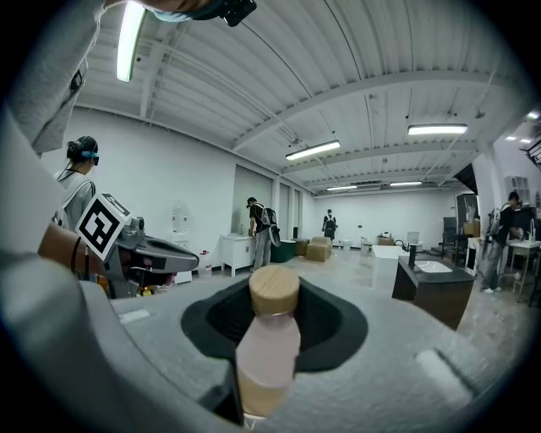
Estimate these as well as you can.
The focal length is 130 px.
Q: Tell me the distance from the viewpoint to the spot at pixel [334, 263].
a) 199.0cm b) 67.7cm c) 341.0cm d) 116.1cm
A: c)
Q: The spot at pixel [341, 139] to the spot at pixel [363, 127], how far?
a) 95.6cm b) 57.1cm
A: b)
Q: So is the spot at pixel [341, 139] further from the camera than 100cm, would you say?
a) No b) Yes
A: b)
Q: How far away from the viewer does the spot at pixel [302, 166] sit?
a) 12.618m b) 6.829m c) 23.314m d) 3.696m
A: d)
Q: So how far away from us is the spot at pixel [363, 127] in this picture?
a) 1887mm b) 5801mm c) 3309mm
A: a)
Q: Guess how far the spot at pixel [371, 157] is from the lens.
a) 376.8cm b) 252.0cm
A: b)
